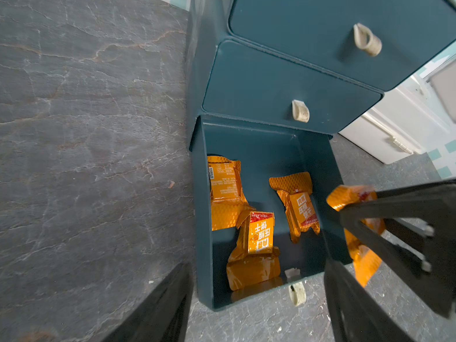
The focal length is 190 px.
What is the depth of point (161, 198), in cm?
21.2
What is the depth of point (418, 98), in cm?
33.8
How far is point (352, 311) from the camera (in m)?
0.07
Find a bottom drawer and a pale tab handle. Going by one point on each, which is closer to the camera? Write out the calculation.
Bottom drawer: at (274, 152), depth: about 30.8 cm
Pale tab handle: at (367, 42), depth: about 13.4 cm
Depths: 13.4 < 30.8
Closer to the camera: pale tab handle
